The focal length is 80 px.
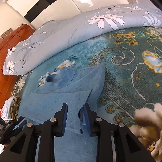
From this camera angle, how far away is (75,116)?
5.66 inches

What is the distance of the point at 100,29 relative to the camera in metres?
0.279

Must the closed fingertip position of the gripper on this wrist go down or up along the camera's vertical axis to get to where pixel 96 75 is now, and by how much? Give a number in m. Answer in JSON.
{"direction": "up", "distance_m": 0.059}

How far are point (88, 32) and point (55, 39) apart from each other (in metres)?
0.258

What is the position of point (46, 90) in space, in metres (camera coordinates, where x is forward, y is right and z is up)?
(0.265, -0.128, -0.034)

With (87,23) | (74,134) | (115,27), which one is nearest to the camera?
(74,134)

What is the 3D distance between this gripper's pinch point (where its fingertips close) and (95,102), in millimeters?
56

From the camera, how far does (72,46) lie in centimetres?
37.1

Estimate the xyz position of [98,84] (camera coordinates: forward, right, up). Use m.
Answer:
(0.177, 0.040, -0.008)

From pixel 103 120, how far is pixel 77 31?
381 millimetres

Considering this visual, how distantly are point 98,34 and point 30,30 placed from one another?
1.491 meters

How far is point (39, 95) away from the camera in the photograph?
0.254 m

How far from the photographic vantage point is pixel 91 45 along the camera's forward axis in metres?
0.291

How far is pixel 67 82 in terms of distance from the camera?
0.765 feet

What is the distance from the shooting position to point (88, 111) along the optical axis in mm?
97

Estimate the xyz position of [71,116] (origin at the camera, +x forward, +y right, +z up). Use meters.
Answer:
(0.148, -0.018, -0.073)

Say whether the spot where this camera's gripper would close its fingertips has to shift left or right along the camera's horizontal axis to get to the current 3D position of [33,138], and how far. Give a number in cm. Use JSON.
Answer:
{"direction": "left", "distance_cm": 3.7}

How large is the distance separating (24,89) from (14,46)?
0.664m

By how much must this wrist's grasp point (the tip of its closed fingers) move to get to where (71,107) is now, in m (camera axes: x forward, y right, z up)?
(0.037, -0.011, -0.013)

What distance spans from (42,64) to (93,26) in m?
0.390

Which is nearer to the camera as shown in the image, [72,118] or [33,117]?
[72,118]

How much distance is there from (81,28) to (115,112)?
0.376m

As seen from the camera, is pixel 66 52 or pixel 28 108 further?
pixel 66 52

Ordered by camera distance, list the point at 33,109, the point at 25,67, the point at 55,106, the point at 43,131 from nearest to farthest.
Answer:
the point at 43,131 → the point at 55,106 → the point at 33,109 → the point at 25,67

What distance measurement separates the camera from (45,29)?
790mm

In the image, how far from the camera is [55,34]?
1.800 ft

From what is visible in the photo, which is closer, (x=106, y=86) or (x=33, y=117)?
(x=106, y=86)
